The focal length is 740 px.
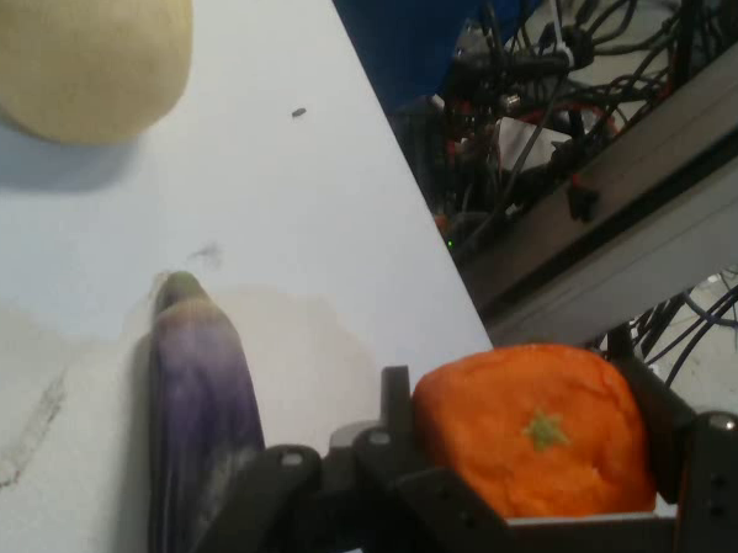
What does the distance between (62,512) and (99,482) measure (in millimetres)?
13

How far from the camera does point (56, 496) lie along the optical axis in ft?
0.73

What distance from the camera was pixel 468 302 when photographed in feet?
1.09

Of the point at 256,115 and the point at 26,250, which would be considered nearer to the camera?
the point at 26,250

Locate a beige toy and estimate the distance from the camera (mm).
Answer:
(88,52), 227 mm

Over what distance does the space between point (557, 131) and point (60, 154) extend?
0.57 metres

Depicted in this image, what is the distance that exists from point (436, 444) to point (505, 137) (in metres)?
0.59

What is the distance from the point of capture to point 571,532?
111 mm

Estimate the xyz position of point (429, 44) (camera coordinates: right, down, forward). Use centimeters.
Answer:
(8.3, -31.7, 102.1)

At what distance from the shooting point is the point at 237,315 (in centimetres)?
27.5

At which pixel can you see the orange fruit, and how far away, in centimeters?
(536,427), 14.9 centimeters

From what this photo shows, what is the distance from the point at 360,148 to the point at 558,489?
22.7cm

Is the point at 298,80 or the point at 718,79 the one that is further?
the point at 718,79

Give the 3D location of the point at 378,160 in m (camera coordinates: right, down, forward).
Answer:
(0.005, -0.054, 0.343)

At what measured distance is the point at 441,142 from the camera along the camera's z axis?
718mm

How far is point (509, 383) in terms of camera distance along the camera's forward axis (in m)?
0.16

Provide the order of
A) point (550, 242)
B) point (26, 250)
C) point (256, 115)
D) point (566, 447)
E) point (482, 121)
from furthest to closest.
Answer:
point (482, 121) > point (550, 242) > point (256, 115) > point (26, 250) > point (566, 447)

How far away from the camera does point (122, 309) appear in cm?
25.7

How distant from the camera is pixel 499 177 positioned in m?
0.67
